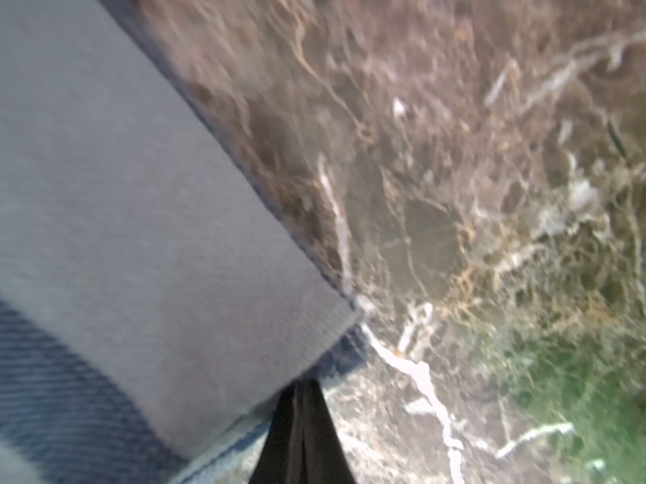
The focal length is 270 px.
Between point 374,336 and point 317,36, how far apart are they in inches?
3.55

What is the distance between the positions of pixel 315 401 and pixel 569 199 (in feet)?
0.357

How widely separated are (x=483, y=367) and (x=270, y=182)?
11.2 cm

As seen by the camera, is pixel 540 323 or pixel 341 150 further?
pixel 540 323

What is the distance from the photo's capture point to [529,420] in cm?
13.5

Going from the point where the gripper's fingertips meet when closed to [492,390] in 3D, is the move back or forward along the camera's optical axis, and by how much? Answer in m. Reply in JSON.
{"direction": "forward", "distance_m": 0.028}

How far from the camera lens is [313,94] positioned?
0.073 meters

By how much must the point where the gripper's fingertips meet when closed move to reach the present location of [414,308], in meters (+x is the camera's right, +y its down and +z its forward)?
(0.040, -0.028, 0.006)

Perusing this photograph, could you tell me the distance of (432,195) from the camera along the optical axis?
0.090 meters

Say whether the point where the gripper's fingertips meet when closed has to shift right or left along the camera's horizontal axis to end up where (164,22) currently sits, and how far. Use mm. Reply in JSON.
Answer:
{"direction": "left", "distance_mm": 31}

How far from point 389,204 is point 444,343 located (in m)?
0.059

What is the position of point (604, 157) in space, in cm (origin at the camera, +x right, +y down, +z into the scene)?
(9.6, -2.7, 10.1)

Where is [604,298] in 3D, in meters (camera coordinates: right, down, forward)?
(0.116, 0.022, 0.122)

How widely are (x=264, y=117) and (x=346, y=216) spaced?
36 mm

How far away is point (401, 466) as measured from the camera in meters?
0.126

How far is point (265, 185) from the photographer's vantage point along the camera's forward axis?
77 millimetres

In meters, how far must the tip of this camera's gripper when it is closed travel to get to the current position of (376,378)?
0.030

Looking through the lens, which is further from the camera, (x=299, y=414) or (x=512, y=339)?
(x=512, y=339)

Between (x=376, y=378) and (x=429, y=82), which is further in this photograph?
(x=376, y=378)

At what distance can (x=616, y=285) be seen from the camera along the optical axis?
121mm

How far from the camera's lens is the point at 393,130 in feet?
0.267

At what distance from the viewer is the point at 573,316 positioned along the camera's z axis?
0.397 feet

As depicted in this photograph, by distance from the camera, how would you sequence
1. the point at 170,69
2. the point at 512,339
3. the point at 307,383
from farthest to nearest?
the point at 512,339 → the point at 307,383 → the point at 170,69

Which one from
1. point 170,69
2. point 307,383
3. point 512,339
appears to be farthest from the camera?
point 512,339

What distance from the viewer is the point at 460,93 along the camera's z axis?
0.272 ft

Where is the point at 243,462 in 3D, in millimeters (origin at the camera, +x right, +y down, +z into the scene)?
(-31, 80, 104)

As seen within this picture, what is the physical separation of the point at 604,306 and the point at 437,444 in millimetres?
90
